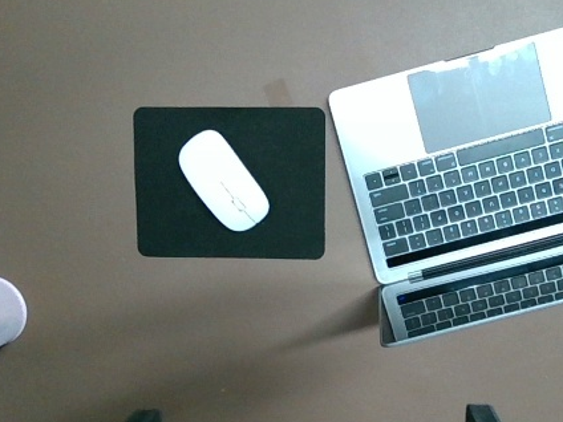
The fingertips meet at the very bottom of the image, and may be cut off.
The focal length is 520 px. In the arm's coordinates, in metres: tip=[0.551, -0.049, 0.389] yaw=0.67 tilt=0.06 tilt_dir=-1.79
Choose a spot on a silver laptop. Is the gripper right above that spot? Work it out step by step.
Silver laptop: at (503, 140)
Going straight down, the gripper lands at: (356, 237)
Error right in the picture ≈ 0.155 m
Error up in the picture ≈ 0.101 m
Picture right, in the arm's axes = (cos(yaw), sin(yaw)) = (cos(0.67), sin(0.67)) = (0.784, 0.621)
Picture up, in the arm's axes = (-sin(yaw), cos(yaw)) = (-0.621, 0.784)
Move = error right × picture right + error up × picture up = 0.155 × (0.784, 0.621) + 0.101 × (-0.621, 0.784) = (0.059, 0.175) m
Goal = tip + move = (0.551, -0.049) + (0.059, 0.175) = (0.610, 0.126) m
Length of the move = √(0.059² + 0.175²) = 0.185 m
Lined up (within 0.02 m)? 0.185 ≥ 0.02, so no
